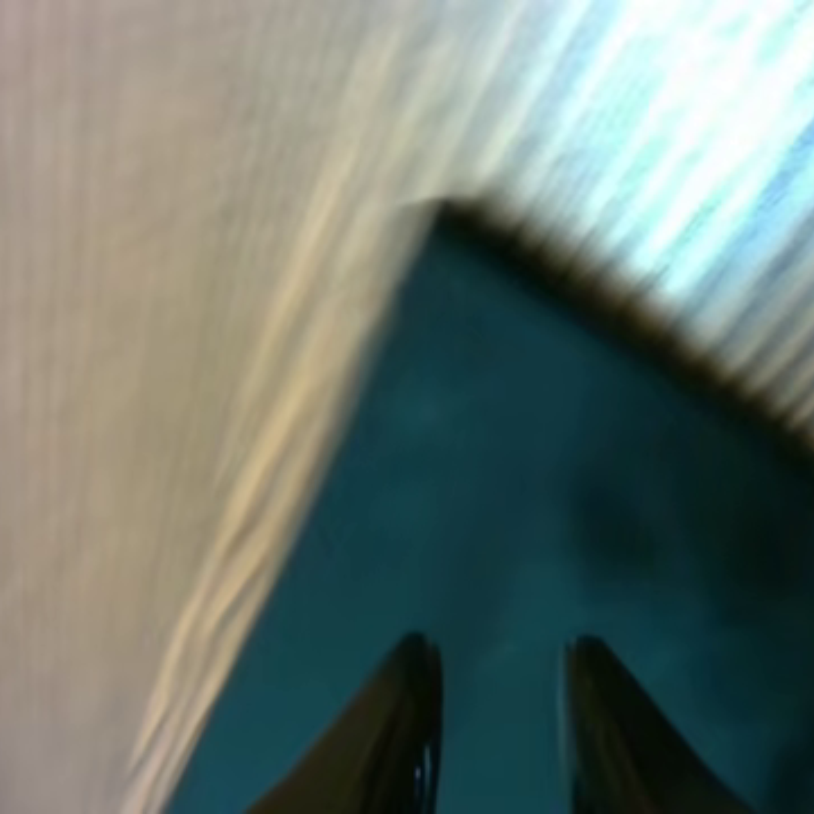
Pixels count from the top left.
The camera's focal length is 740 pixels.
Must the jaws be moved left so they line up with the dark fabric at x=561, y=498? -> nope
Guess how far the dark fabric is from the lens. -> about 146 millimeters
